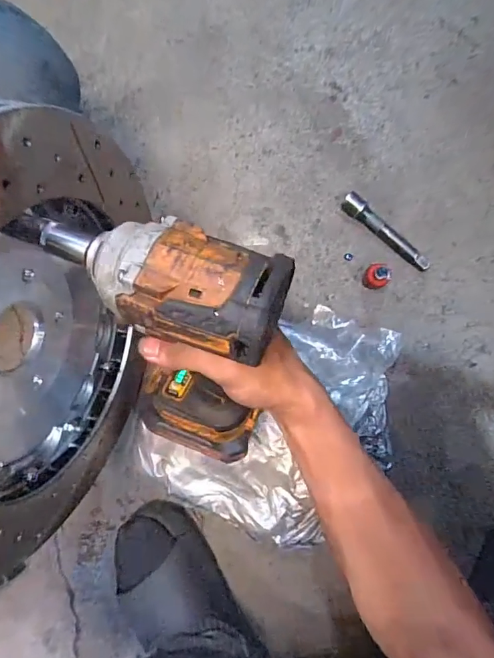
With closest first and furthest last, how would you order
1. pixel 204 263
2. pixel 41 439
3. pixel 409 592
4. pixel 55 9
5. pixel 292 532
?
1. pixel 204 263
2. pixel 409 592
3. pixel 41 439
4. pixel 292 532
5. pixel 55 9

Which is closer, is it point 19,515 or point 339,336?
point 19,515

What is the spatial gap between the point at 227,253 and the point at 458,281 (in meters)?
0.345

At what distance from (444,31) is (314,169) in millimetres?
205

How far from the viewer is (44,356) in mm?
418

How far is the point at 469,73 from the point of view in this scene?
1.567 ft

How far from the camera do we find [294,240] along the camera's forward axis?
1.698 feet

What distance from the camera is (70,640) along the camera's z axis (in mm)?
575

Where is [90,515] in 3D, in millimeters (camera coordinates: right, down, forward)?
(-208, 247, 563)

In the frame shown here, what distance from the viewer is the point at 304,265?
0.516 m

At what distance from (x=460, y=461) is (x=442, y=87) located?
1.415ft

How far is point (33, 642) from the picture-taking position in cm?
58.2

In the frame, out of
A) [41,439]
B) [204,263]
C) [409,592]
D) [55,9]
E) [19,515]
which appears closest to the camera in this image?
[204,263]

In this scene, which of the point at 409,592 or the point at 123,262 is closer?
the point at 123,262

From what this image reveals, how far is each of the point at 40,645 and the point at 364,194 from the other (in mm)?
733

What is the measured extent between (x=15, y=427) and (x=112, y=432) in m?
0.121

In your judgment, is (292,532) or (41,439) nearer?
(41,439)

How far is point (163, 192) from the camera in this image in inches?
21.35

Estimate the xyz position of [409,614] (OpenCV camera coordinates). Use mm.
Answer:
(118, 207, 308)

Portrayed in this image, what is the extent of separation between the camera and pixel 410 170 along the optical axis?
0.493 meters

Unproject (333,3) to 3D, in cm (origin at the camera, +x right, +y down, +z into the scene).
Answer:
(10.3, -38.8, 50.4)

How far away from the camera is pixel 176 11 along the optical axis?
0.545 m

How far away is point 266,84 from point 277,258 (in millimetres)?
379
